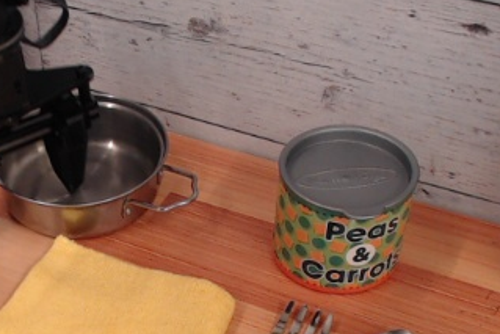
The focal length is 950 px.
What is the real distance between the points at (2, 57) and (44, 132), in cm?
6.0
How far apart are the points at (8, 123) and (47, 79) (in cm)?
3.5
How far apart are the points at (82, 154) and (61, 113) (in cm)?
2.6
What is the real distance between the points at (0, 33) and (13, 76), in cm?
2.8
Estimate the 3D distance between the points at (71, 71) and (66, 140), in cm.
3.5
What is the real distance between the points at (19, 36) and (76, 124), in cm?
6.6
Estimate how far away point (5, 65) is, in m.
0.45
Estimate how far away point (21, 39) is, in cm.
43.9
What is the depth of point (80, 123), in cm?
49.2
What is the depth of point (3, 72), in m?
0.45
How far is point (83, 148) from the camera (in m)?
0.50
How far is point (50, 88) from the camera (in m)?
0.48
